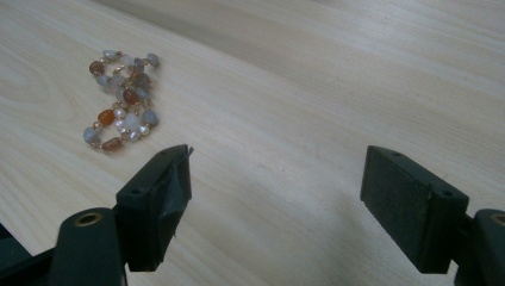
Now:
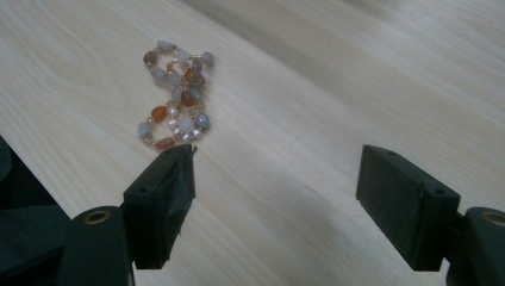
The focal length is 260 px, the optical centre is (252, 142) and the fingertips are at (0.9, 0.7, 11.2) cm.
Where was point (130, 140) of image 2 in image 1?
[78, 147]
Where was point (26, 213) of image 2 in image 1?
out of view
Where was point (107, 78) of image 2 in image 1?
[55, 92]
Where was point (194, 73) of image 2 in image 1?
[137, 72]
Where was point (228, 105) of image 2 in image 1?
[175, 100]
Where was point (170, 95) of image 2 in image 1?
[116, 98]
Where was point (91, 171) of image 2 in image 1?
[36, 183]
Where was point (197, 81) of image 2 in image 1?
[141, 80]
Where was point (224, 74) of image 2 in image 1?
[170, 72]
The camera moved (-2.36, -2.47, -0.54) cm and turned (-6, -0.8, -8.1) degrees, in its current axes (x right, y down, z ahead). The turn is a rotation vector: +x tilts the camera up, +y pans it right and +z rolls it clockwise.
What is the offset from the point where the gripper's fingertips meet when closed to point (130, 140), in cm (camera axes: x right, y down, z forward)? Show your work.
In image 1: (78, 147)
Lens distortion: small
With the camera's turn undone = (78, 147) rotated by (6, 0.8, 8.1) degrees = (85, 96)
Shift in x = 85 - 130 = -45 px
Pixels from centre = 85 - 252 = -167 px
Depth = (focal length * move right - pixels from centre * move ahead) / shift = (260 * (-2.36) - (-167) * (-0.54)) / (-45) = (-613.6 - 90.18) / (-45) = -703.78 / (-45) = 15.6 cm
Right of the camera = (x - centre x) * depth / focal length = (130 - 252) * 15.6 / 260 = -7.3 cm
Down from the camera = (y - centre y) * depth / focal length = (140 - 142) * 15.6 / 260 = -0.1 cm
Offset = (right, down, depth) - fingertips = (-7.3, -0.1, 15.6) - (0.9, 0.7, 11.2) = (-8.2, -0.8, 4.4) cm
Between the fingers? no
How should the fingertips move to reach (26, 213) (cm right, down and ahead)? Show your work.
In image 1: out of view, so can't triangulate
Depth: about 21.7 cm
Right of the camera: about -19.0 cm
Down from the camera: about 6.0 cm
Offset = (right, down, depth) - fingertips = (-19.0, 6.0, 21.7) - (0.9, 0.7, 11.2) = (-19.9, 5.3, 10.5) cm
Between the fingers? no
